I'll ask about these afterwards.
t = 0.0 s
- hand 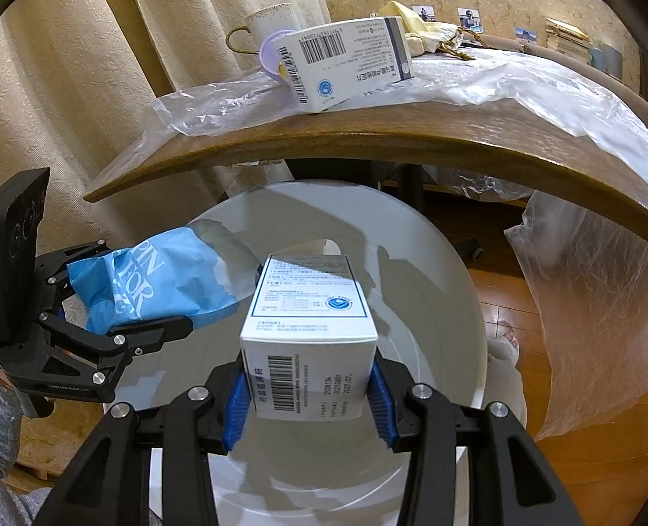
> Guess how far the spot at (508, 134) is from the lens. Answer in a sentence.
The camera is 0.084 meters from the spot at (508, 134).
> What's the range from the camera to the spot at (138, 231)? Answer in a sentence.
Its depth is about 0.437 meters.
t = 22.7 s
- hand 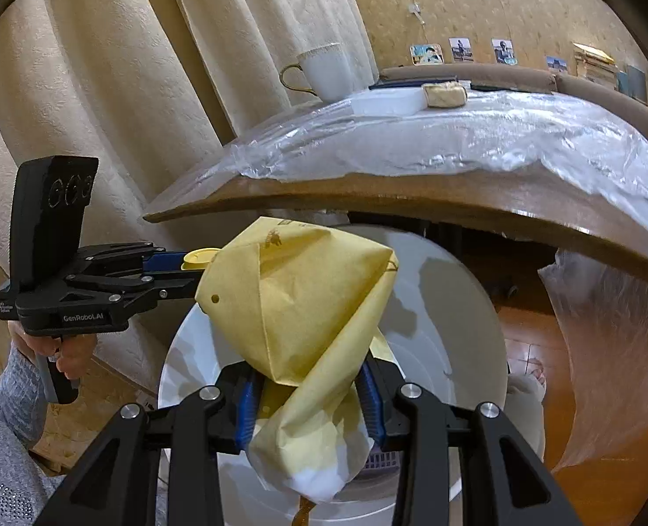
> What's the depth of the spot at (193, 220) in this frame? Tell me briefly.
0.509 meters, roughly.
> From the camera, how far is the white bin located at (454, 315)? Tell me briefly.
Looks like 0.169 meters.
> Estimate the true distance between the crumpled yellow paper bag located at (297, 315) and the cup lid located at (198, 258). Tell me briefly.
Around 0.116 meters, point to point.
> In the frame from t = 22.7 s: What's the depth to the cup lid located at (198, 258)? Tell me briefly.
Approximately 0.165 meters.
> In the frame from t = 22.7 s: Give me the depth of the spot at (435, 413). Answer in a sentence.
The depth is 0.063 meters.
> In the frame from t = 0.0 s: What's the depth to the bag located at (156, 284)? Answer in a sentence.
Its depth is about 0.133 meters.
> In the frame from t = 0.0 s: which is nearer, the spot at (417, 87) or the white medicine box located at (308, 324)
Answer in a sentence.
The white medicine box located at (308, 324) is closer to the camera.
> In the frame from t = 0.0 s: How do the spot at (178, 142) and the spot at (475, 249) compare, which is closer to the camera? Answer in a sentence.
The spot at (178, 142) is nearer.
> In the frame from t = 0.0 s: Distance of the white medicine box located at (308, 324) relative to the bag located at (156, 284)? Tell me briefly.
Approximately 0.102 meters.
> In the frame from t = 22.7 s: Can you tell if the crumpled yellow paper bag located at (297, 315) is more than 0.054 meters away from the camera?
Yes.
